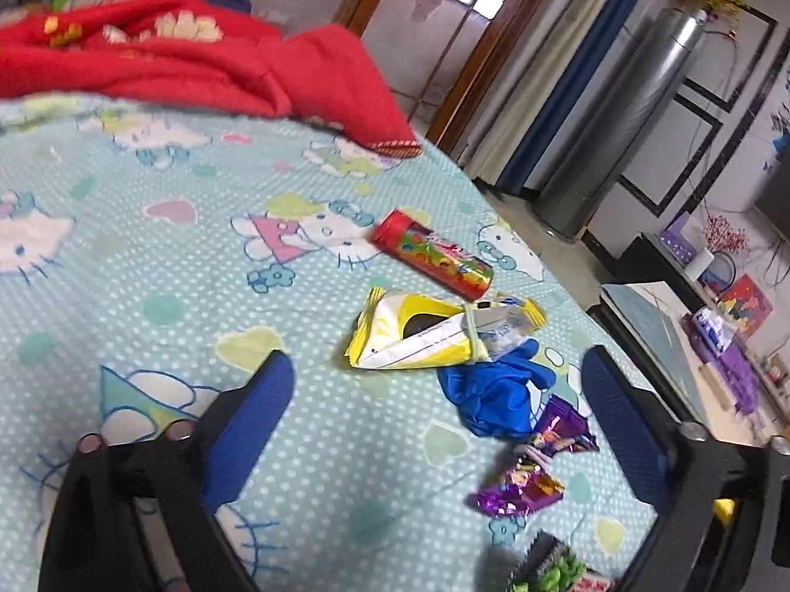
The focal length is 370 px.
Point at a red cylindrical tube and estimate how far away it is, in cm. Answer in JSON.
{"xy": [433, 254], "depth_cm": 26.8}
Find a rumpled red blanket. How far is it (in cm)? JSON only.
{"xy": [195, 63], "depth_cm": 27.7}
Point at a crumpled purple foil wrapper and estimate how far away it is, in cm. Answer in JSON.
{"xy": [520, 492], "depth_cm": 15.3}
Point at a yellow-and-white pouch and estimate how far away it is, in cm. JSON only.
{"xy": [409, 334], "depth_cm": 19.7}
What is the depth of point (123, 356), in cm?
11.4
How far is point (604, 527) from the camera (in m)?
0.161
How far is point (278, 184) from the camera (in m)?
0.275
